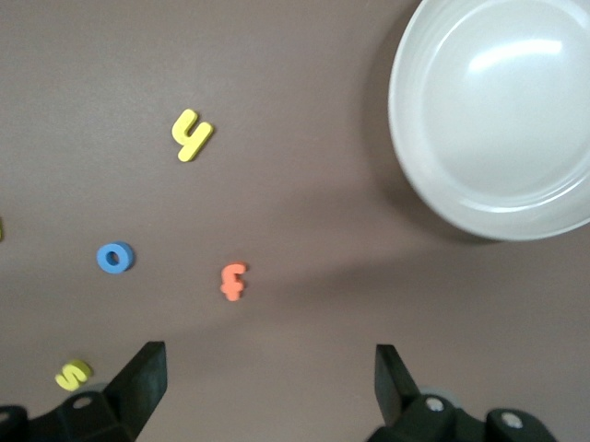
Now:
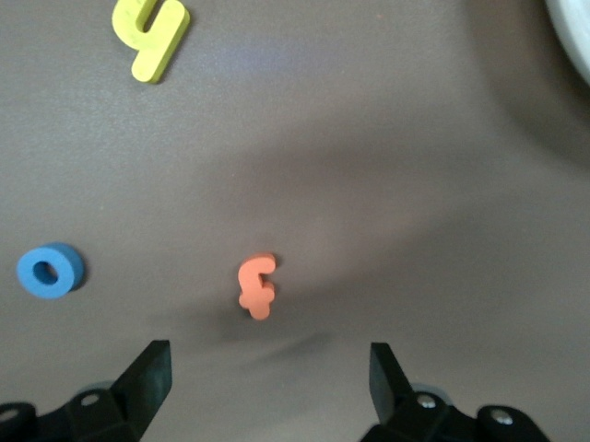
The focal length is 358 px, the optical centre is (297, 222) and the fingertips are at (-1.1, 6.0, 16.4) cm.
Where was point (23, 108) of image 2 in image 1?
[115, 166]
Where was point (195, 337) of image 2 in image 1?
[191, 306]
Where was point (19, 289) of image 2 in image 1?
[96, 265]
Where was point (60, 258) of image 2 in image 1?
[122, 251]
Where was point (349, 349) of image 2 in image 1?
[285, 328]
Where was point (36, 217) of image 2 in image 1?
[112, 226]
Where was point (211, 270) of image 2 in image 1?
[207, 268]
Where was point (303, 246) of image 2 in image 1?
[263, 260]
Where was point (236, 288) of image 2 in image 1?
[219, 280]
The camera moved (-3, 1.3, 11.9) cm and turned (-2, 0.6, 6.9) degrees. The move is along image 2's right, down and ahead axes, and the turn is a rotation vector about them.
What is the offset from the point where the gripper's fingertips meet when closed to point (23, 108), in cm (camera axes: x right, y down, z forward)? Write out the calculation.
In image 1: (115, 166)
Lens distortion: small
With the camera's turn undone = (115, 166) rotated by (2, -0.6, -6.9) degrees = (103, 176)
Disparity in x = 103 - 23 = 80 px
Pixels from centre = 103 - 297 = -194 px
Depth = (focal length * move right - pixels from centre * move ahead) / disparity = (358 * (-3) - (-194) * 11.9) / 80 = (-1074 - (-2308.6)) / 80 = 1234.6 / 80 = 15.4 cm
Right of the camera ~ -11.9 cm
Down from the camera ~ -5.0 cm
From the fingertips = (right, down, depth) - fingertips = (-11.9, -5.0, 15.4) - (-1.1, 6.0, 16.4) = (-10.8, -11.0, -1.0) cm
Between the fingers? no
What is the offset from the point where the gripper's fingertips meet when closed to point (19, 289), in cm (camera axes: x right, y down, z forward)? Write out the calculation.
In image 1: (96, 265)
Lens distortion: small
With the camera's turn undone = (96, 265) rotated by (2, -0.6, -6.9) degrees = (98, 277)
Disparity in x = 98 - 19 = 79 px
Pixels from centre = 98 - 297 = -199 px
Depth = (focal length * move right - pixels from centre * move ahead) / disparity = (358 * (-3) - (-199) * 11.9) / 79 = (-1074 - (-2368.1)) / 79 = 1294.1 / 79 = 16.4 cm
Right of the camera ~ -12.9 cm
Down from the camera ~ 3.1 cm
From the fingertips = (right, down, depth) - fingertips = (-12.9, 3.1, 16.4) - (-1.1, 6.0, 16.4) = (-11.8, -2.9, 0.0) cm
Between the fingers? no
